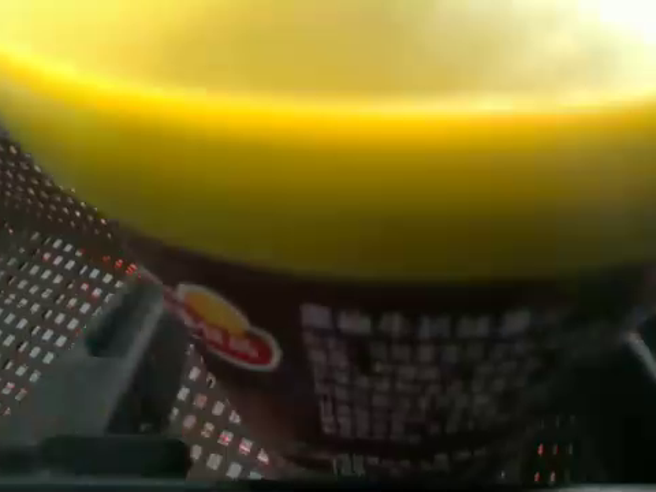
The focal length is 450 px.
The estimated distance from the surface at (38, 252) to the surface at (7, 354) is 7 centimetres.
In this image, the depth of the surface at (8, 183) is roughly 30 centimetres.
Seen from the camera, the surface at (17, 357) lies at a depth of 27 centimetres.
From the viewpoint of this photo, the surface at (38, 252) is 31 centimetres away.
Of the surface at (7, 354) and the surface at (33, 228), the one nearer the lens is the surface at (7, 354).
From the viewpoint of this photo, the surface at (15, 248) is 32 centimetres away.
